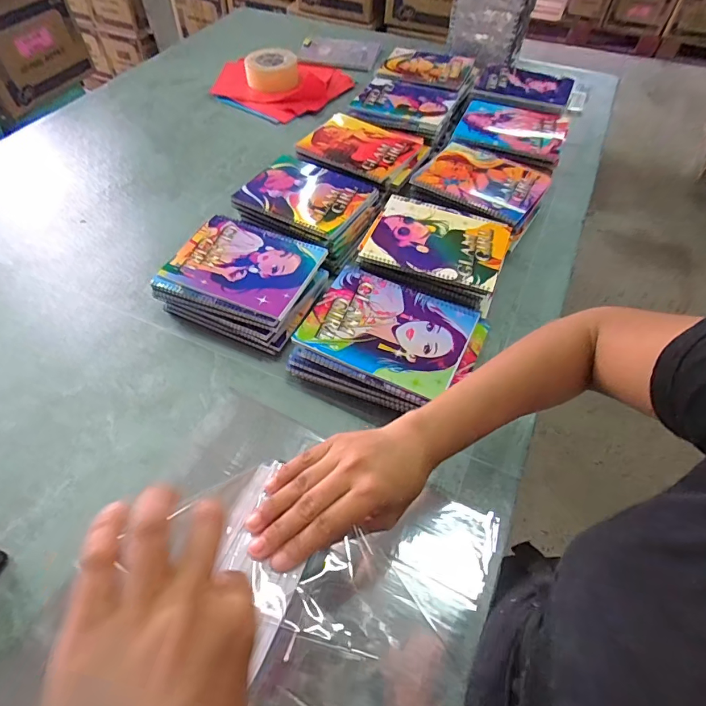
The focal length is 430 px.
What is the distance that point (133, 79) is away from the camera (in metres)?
1.170

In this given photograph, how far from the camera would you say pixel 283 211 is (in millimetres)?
696

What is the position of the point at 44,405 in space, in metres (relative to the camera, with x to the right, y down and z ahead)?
(-0.415, 0.071, 0.575)

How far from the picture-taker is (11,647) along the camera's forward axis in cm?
42.0

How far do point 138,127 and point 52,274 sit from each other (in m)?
0.510

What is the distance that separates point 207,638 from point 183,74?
1503mm

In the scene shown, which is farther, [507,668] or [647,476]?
[647,476]

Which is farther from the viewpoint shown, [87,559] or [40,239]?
[40,239]

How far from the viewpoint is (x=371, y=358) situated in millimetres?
522

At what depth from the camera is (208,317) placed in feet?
2.006

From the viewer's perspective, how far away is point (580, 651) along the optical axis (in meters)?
0.245

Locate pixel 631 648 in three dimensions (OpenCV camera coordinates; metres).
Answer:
(0.143, 0.152, 0.220)

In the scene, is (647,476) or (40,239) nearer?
(40,239)

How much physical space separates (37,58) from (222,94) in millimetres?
1145

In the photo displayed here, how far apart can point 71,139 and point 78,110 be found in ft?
0.441

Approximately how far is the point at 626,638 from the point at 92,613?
0.839ft

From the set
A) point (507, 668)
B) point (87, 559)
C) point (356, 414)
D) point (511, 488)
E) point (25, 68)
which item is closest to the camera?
point (87, 559)

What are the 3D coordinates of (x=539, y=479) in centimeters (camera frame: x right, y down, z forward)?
(66.2, 45.0, 152.3)

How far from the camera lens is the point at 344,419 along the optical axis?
57.1cm

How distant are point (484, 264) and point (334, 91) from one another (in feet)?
2.583

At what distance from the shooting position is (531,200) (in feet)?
2.398

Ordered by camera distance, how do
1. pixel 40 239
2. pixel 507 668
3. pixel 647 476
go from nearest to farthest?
pixel 507 668 → pixel 40 239 → pixel 647 476

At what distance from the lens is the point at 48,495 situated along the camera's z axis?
50.7 cm
